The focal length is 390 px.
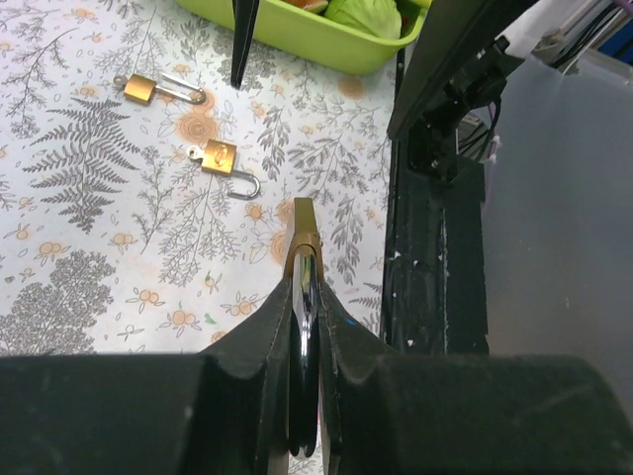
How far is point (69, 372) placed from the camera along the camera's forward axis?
0.033 meters

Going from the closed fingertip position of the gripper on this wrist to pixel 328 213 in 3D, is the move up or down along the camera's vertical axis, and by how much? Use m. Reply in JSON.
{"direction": "up", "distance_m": 0.049}

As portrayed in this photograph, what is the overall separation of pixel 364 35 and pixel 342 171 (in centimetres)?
16.0

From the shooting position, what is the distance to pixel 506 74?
1.404ft

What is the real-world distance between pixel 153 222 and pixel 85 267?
0.073 meters

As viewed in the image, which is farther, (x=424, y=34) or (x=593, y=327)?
(x=593, y=327)

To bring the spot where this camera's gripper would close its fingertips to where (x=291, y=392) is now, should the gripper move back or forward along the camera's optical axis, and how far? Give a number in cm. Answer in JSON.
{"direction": "back", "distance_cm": 4.4}

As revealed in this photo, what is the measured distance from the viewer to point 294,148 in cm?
46.0

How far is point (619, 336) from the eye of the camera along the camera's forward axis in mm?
492

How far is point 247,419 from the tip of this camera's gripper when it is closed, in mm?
97

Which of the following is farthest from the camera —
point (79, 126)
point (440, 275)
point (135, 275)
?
point (440, 275)

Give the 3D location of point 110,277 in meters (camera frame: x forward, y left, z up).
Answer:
(0.348, 0.179, -0.033)

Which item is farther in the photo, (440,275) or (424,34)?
(440,275)

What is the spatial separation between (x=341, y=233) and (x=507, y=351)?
9.09 inches

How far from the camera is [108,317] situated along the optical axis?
0.335m

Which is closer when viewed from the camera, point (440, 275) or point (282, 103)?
point (440, 275)

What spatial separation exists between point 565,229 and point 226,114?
485 millimetres

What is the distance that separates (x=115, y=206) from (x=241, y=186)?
12.7cm

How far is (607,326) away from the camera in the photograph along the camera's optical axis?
0.493 meters

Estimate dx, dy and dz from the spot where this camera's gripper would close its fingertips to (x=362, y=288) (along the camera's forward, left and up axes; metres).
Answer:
(0.264, -0.058, -0.032)

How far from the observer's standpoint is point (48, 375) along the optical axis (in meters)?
0.033

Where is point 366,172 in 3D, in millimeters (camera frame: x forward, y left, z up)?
(477, -71, 84)

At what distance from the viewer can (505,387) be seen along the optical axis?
32 millimetres

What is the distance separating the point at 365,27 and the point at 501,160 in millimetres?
271

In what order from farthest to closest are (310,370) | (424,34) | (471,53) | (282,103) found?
(282,103), (424,34), (471,53), (310,370)

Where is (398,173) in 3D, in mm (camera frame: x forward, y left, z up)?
(492, -113, 85)

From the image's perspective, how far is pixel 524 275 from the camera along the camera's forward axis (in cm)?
48.6
